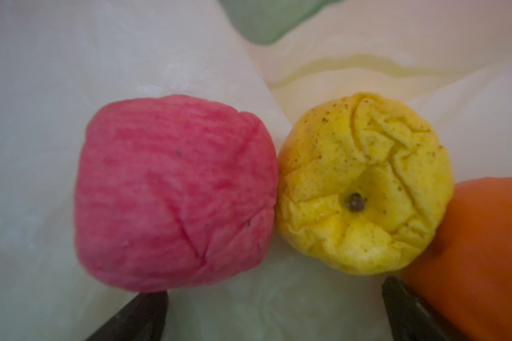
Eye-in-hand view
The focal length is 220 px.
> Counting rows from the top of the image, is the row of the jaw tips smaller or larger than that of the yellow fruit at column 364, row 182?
Larger.
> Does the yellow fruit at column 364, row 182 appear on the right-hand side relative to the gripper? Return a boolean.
True
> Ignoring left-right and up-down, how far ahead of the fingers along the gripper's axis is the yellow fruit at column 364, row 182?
0.8 centimetres.
